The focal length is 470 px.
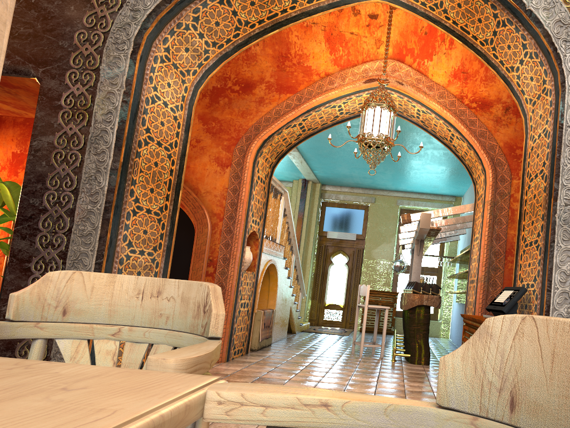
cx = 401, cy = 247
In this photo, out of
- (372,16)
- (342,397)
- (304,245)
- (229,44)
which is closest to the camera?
(342,397)

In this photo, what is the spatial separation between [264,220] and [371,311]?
6.66 m

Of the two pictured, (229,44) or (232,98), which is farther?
(232,98)

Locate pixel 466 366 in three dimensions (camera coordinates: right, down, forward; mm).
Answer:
(111, 190, 762)

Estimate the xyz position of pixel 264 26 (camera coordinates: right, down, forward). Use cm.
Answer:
(-147, -234, 502)

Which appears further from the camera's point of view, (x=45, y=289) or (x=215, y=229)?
(x=215, y=229)

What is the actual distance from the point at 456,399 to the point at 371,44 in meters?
7.12

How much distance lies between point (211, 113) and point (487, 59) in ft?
14.4

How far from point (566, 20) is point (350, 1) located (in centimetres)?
242

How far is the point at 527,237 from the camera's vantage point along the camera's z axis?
14.9ft

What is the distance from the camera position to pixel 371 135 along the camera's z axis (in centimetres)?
607

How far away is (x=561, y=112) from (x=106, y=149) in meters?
3.72

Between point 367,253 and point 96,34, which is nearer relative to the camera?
point 96,34

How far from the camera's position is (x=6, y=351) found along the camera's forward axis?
374 cm

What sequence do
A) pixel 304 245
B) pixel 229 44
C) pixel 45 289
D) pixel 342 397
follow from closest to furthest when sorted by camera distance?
pixel 342 397 < pixel 45 289 < pixel 229 44 < pixel 304 245

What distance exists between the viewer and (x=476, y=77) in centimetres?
722

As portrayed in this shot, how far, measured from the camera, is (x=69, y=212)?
3.85 m

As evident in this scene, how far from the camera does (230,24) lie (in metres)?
4.72

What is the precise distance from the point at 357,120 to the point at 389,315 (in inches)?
264

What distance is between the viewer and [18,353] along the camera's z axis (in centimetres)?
374

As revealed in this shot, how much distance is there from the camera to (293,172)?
13736 millimetres

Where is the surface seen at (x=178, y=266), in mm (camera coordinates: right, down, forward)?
(-3626, 298, 7811)

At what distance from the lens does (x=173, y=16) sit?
4.16 meters
